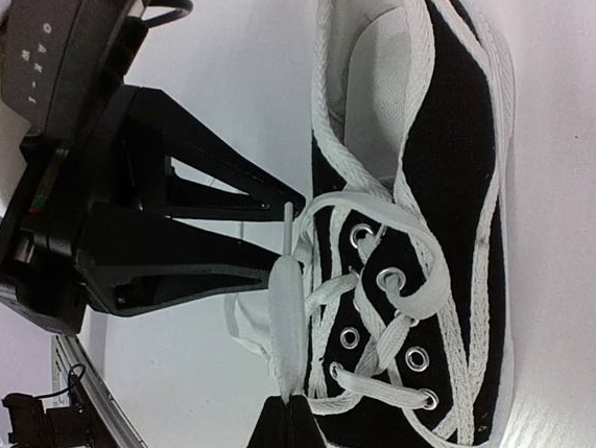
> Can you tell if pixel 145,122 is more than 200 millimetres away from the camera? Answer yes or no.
no
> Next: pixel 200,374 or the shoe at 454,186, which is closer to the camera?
the shoe at 454,186
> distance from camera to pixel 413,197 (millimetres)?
95 millimetres
